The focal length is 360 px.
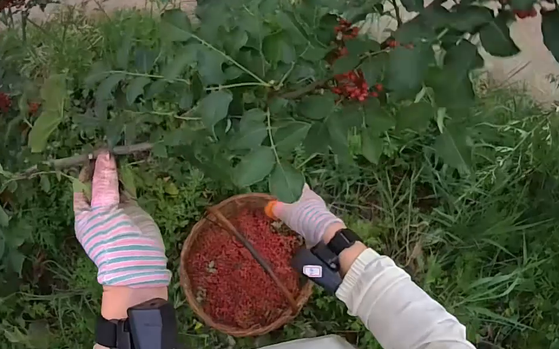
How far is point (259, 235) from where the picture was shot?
1.157 m

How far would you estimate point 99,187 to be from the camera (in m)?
0.281

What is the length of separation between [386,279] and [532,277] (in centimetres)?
90.3

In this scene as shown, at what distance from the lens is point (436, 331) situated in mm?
339

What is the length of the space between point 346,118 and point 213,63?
0.100m

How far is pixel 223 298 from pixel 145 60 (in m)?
0.950

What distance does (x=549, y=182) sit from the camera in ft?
3.475

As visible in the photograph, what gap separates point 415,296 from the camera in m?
0.377

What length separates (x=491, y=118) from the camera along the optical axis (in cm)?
111.4

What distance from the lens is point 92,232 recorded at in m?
0.271

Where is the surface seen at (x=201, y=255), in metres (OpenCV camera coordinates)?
(-0.254, 0.262, 1.145)

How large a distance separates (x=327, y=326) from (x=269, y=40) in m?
1.103

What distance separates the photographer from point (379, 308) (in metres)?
0.392

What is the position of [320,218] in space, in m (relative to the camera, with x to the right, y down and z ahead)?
(0.057, 0.060, 0.493)

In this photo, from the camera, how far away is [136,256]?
0.276 metres

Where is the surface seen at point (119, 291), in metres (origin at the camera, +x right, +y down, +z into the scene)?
(-0.131, 0.091, 0.263)
